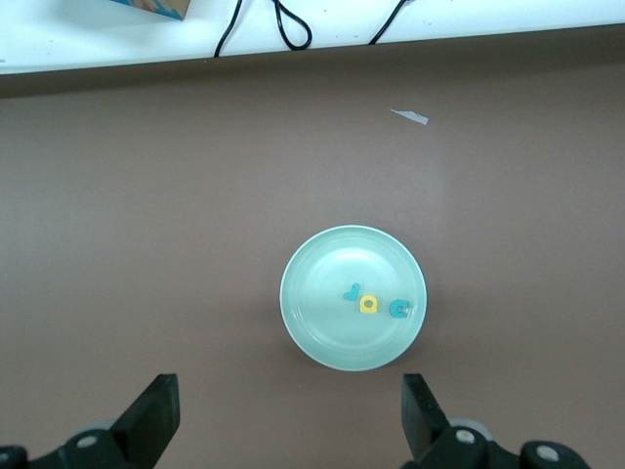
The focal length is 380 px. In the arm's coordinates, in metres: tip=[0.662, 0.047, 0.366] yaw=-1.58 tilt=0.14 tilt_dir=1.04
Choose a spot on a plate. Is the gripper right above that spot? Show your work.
Plate: pixel (353, 288)
Going straight down, the gripper lands at: (340, 277)
Error right in the image ≈ 0.017 m
Error up in the image ≈ -0.015 m
Image right, in the arm's axes = (cos(yaw), sin(yaw)) = (cos(-1.58), sin(-1.58)) = (-0.009, -1.000)
Image up, in the arm's axes = (-sin(yaw), cos(yaw)) = (1.000, -0.009)
Move = error right × image right + error up × image up = 0.017 × (-0.009, -1.000) + (-0.015) × (1.000, -0.009) = (-0.015, -0.017) m
Target = tip + move = (0.662, 0.047) + (-0.015, -0.017) = (0.647, 0.030) m
Length of the move = √((-0.015)² + (-0.017)²) = 0.023 m
Lined up (within 0.02 m)? 0.023 ≥ 0.02, so no
